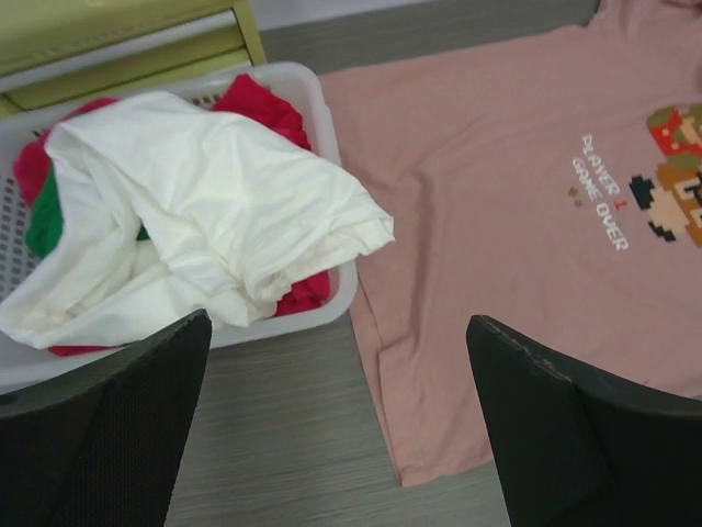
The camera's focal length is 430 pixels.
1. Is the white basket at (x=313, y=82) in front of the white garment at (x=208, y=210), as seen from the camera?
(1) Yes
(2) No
(2)
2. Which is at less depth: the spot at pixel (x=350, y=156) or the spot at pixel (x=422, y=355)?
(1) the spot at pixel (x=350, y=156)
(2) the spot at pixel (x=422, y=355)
(2)
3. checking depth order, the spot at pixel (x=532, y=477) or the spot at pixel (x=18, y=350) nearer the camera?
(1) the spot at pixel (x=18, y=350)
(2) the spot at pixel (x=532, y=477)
(2)
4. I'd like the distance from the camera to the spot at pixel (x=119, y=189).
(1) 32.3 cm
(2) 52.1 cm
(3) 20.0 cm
(1)
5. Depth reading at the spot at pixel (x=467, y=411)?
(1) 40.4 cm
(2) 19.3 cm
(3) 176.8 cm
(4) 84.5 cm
(1)
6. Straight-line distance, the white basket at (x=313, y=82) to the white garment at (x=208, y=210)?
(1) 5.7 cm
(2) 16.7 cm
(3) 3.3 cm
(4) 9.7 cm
(2)
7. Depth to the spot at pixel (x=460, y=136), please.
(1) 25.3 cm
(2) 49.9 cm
(2)
